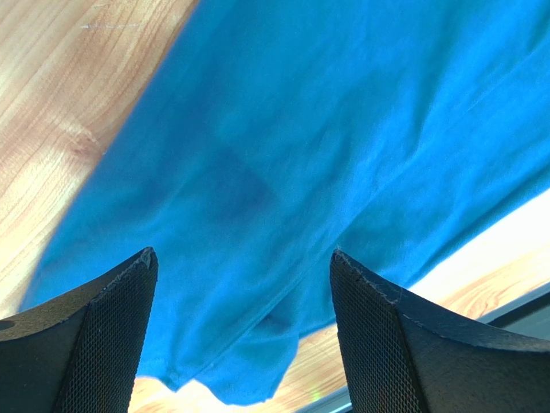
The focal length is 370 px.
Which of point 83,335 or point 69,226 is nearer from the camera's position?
point 83,335

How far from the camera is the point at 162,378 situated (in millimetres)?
260

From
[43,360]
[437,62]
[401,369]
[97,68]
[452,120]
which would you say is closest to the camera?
[43,360]

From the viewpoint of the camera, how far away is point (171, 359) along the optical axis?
0.25 metres

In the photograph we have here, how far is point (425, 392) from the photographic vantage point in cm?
7.2

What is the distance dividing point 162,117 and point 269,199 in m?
0.07

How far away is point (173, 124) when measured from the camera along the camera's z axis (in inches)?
6.27

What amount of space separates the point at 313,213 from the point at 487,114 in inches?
3.76

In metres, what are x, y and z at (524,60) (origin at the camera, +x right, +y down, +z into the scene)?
(0.108, -0.064, 0.171)

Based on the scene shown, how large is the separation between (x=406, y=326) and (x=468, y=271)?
0.688 ft

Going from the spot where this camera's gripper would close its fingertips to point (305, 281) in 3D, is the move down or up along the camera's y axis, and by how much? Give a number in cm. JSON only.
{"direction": "down", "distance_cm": 2.4}

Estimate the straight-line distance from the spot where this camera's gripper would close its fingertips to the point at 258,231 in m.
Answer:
0.05

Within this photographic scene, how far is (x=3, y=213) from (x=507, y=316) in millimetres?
354

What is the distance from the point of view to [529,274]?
277 mm

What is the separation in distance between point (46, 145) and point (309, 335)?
0.21 metres

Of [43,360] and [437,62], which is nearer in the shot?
[43,360]

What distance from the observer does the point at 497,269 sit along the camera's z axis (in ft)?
0.87

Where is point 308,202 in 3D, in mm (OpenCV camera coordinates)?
(17, -2, 194)

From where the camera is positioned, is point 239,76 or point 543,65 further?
point 543,65

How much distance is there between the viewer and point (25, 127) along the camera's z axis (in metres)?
0.15

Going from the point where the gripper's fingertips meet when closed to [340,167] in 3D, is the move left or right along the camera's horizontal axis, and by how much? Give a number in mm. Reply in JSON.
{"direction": "right", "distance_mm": 45}

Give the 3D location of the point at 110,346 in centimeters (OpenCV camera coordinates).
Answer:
(-4.3, 3.7, 9.4)

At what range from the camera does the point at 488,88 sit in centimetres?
17.7

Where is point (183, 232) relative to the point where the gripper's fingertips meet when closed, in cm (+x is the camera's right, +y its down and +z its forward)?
(-3.6, -0.7, 4.7)

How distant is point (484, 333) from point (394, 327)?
0.059 ft

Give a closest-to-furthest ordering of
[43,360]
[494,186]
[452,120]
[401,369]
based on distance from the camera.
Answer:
1. [43,360]
2. [401,369]
3. [452,120]
4. [494,186]

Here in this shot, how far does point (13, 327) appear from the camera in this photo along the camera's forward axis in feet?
0.22
